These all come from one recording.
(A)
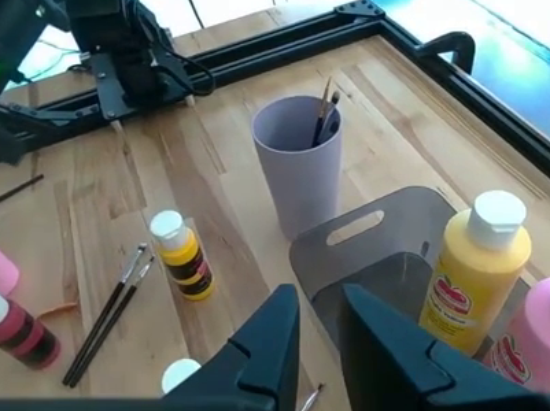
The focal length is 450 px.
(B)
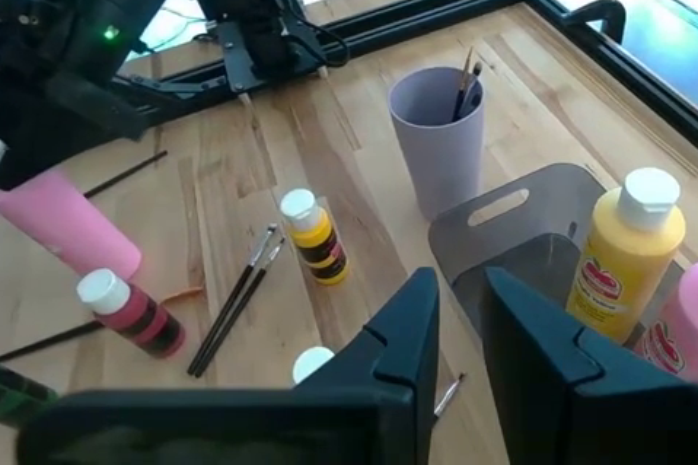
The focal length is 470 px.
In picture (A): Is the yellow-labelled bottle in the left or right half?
right
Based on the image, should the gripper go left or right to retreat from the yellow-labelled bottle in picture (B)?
left
